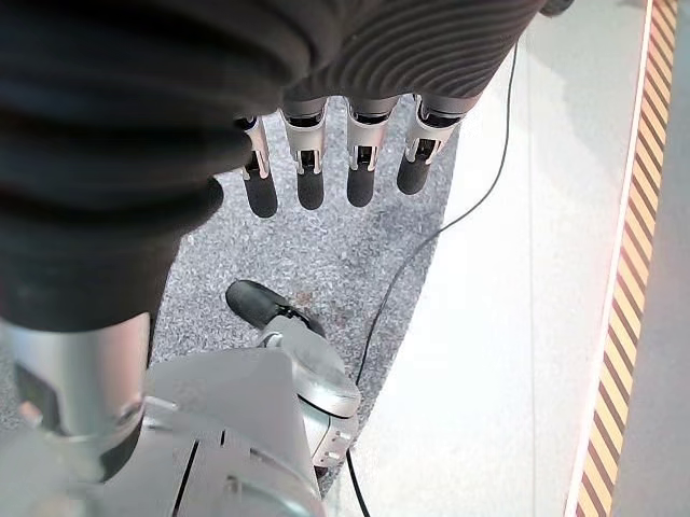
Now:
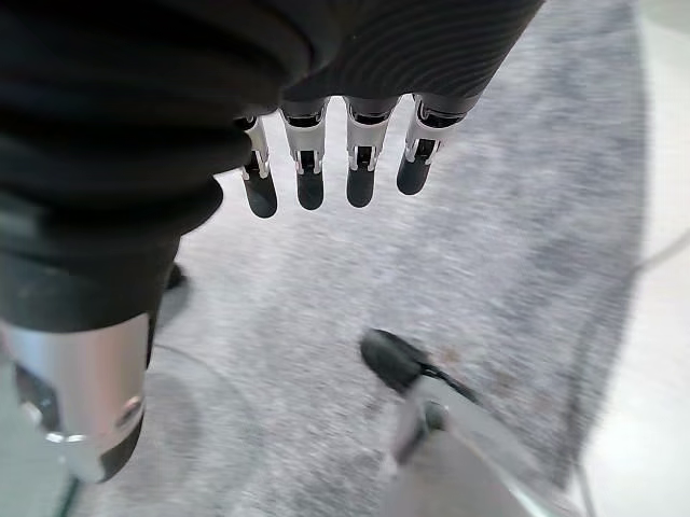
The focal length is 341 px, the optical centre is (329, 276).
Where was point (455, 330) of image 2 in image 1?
[310, 277]
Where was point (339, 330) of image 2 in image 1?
[206, 282]
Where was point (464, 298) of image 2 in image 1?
[317, 251]
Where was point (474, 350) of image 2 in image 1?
[324, 293]
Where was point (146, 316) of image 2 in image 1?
on the gripper
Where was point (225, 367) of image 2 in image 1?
hidden
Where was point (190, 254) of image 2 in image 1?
hidden
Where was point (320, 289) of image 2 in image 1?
[184, 241]
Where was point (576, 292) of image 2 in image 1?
[397, 246]
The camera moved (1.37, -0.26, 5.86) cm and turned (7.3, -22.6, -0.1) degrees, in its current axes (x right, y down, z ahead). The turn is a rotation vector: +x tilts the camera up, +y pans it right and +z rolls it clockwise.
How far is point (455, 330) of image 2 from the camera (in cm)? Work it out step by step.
Same point in image 1: (310, 277)
Lens distortion: small
Corrected for the turn = (310, 277) rotated by (-7.3, 22.6, 0.1) degrees = (450, 323)
Parallax in y = 323 − 330 = -7 px, too small to triangulate
Estimated depth ≈ 57.0 cm
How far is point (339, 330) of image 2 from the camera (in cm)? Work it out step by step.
Same point in image 1: (206, 282)
Lens distortion: small
Corrected for the turn = (206, 282) rotated by (-7.3, 22.6, 0.1) degrees = (345, 325)
Parallax in x = 345 − 339 = 6 px, too small to triangulate
Estimated depth ≈ 60.3 cm
